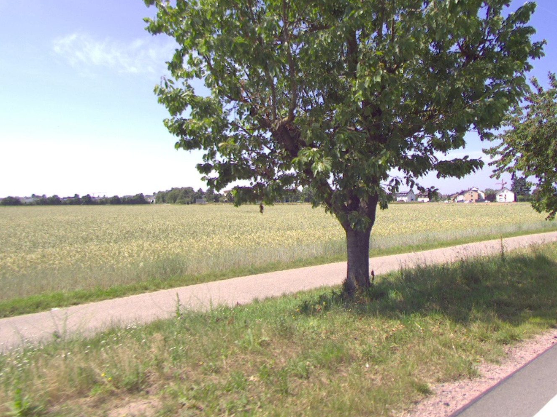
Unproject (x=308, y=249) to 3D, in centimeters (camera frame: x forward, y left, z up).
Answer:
(1680, -117, -156)

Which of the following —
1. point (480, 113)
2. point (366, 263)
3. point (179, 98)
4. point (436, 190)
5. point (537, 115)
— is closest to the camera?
point (480, 113)

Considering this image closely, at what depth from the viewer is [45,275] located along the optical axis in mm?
11253

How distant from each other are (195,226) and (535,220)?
83.3 feet

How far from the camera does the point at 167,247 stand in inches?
580

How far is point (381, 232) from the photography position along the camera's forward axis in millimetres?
19814

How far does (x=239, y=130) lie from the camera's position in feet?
25.4

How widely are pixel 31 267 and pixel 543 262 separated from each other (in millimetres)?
12794

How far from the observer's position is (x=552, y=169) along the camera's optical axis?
59.3 ft

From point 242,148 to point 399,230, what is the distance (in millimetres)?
14047

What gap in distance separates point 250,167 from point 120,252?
7.70 metres

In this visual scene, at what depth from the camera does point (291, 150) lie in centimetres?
850

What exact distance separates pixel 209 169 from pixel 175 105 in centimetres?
121

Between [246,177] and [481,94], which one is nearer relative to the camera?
[481,94]

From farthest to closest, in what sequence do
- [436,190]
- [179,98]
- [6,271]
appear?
[6,271] → [179,98] → [436,190]

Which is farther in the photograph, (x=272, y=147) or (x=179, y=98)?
(x=272, y=147)

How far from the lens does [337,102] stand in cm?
656

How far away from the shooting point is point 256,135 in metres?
6.77

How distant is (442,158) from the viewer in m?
7.15

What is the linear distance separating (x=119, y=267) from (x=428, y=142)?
29.3 feet

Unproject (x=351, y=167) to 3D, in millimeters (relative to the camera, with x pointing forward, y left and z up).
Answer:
(5658, -989, 539)

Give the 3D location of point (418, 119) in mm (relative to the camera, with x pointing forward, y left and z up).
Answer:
(7572, -2536, 1563)
